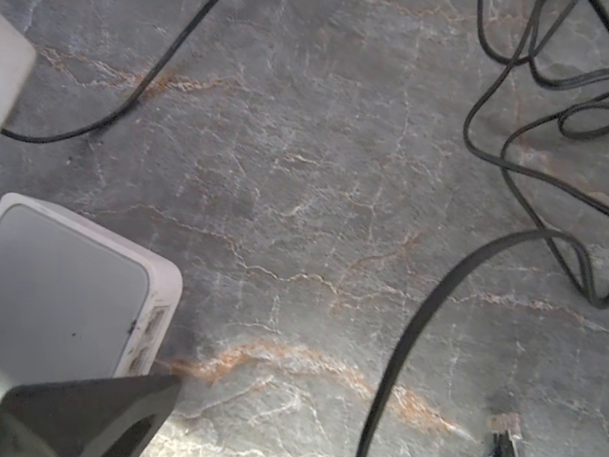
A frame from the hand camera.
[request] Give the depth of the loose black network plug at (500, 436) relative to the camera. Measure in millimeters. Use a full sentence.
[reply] The scene depth at the loose black network plug at (500, 436) is 152mm.
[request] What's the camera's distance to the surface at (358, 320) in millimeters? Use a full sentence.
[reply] The camera is separated from the surface at (358, 320) by 173mm.
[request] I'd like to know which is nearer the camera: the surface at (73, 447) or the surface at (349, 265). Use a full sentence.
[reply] The nearer to the camera, of the surface at (73, 447) and the surface at (349, 265), is the surface at (73, 447).
